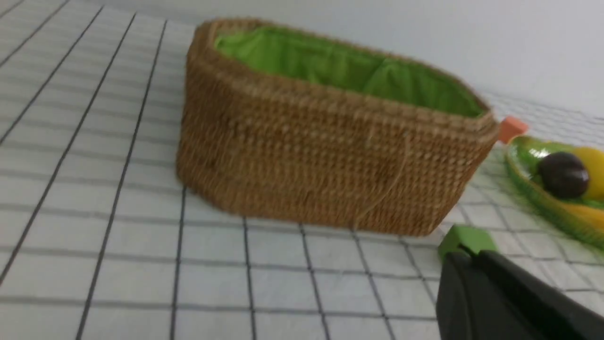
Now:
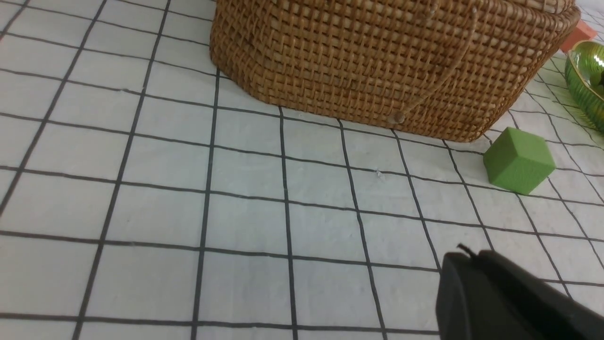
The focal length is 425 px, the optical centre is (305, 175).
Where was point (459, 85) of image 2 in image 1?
[404, 191]
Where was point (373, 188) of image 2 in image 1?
[335, 289]
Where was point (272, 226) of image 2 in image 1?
[238, 338]
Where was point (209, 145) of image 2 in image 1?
[176, 260]
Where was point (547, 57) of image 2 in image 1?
[478, 163]
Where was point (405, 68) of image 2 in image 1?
[354, 180]
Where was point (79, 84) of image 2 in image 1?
[51, 213]
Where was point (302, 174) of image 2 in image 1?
[267, 281]
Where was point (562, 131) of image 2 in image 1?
[510, 219]
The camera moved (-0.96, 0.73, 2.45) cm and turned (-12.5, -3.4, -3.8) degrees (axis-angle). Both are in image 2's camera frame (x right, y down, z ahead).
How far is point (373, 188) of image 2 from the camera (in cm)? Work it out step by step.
Match in image 1: (335, 289)
Lens distortion: small
Without the rotation = (335, 289) rotated by (12.5, 3.4, 3.8) degrees = (355, 197)
Disparity in x = 355 - 373 = -18 px
Pixels from centre = 355 - 305 = 50 px
Depth = (focal length * move right - pixels from centre * move ahead) / disparity = (425 * (-0.96) - 50 * 2.45) / (-18) = (-408 - 122.5) / (-18) = -530.5 / (-18) = 29.5 cm
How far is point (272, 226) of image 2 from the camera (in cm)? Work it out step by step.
Match in image 1: (238, 338)
Lens distortion: small
Without the rotation = (238, 338) rotated by (12.5, 3.4, 3.8) degrees = (260, 234)
Disparity in x = 260 - 272 = -12 px
Pixels from centre = 260 - 305 = -45 px
Depth = (focal length * move right - pixels from centre * move ahead) / disparity = (425 * (-0.96) - (-45) * 2.45) / (-12) = (-408 - (-110.25)) / (-12) = -297.75 / (-12) = 24.8 cm
